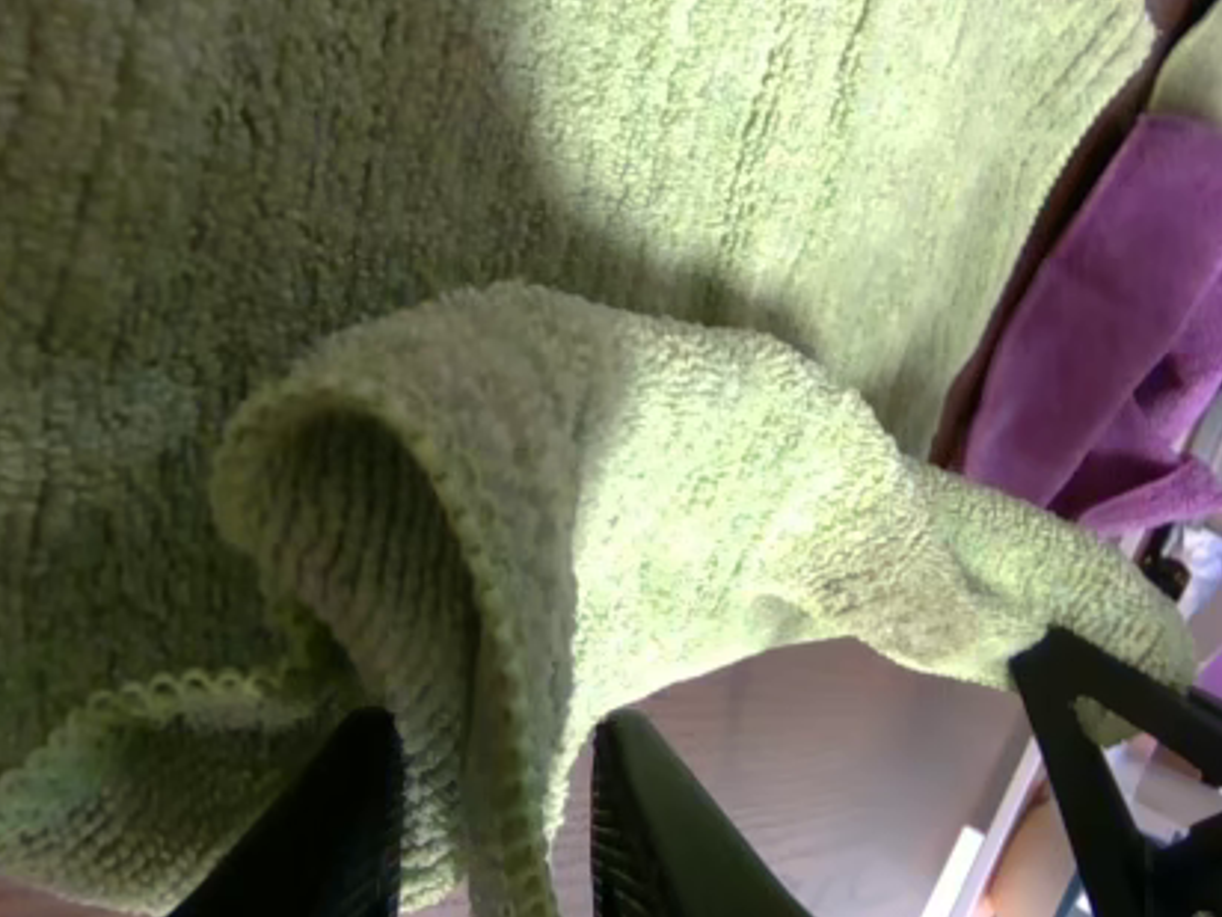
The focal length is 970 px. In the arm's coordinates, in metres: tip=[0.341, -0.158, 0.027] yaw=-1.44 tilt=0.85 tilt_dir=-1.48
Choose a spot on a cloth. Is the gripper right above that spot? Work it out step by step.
Cloth: pixel (1181, 265)
Spot straight below the gripper: (438, 727)
Offset right in the picture ≈ 0.340 m
Offset up in the picture ≈ -0.032 m, ignoring height (the point only appears above the landing spot because of the viewpoint)
Picture right, in the arm's axes = (cos(yaw), sin(yaw)) = (cos(-1.44), sin(-1.44)) = (0.130, -0.991)
Picture up, in the arm's axes = (-sin(yaw), cos(yaw)) = (0.991, 0.130)
Move = offset right · picture right + offset up · picture up = 0.340 · (0.130, -0.991) + (-0.032) · (0.991, 0.130) = (0.012, -0.341) m
Target = tip + move = (0.341, -0.158) + (0.012, -0.341) = (0.353, -0.499) m
Length of the move = √(0.012² + (-0.341)²) = 0.341 m
Lined up (within 0.02 m)? 0.341 ≥ 0.02, so no
